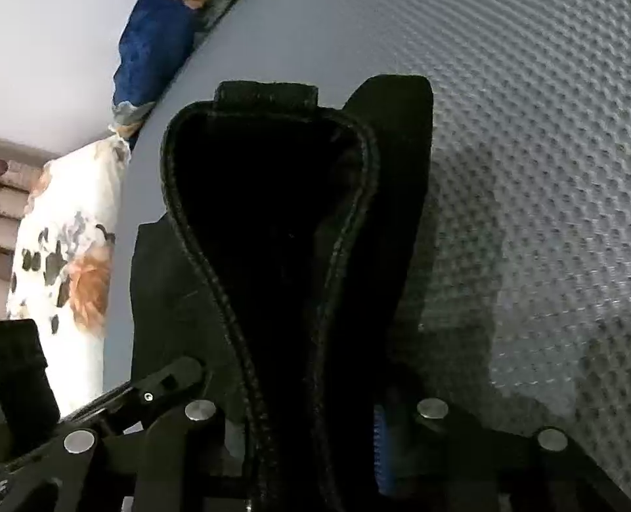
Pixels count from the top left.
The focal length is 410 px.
Distance of the point at (x=536, y=393) from the lens? Round it. Answer in a sentence.
In camera coordinates, the point at (x=536, y=393) has a depth of 5in.
Range to the point at (x=314, y=72)? Round it. Answer in a sentence.
The distance between the lens and the point at (x=314, y=72) is 10in.
The point at (x=314, y=72) to the point at (x=169, y=433), how far? Round it. Answer in a sentence.
As the crow flies, the point at (x=314, y=72) to the point at (x=169, y=433) is 10in.
How far is the point at (x=266, y=1) from where the picture was taken? Round it. Answer in a sentence.
Relative to the camera, the point at (x=266, y=1) sits at a depth of 14in.
Distance of the point at (x=169, y=433) from the lens? Round it. Answer in a sentence.
From where the picture was taken, the point at (x=169, y=433) is about 3in away.
Can you estimate how far the point at (x=201, y=64) is from the point at (x=12, y=104)? Round it. Answer in a sentence.
Measured point to point, the point at (x=12, y=104) and the point at (x=201, y=64) are 27in apart.
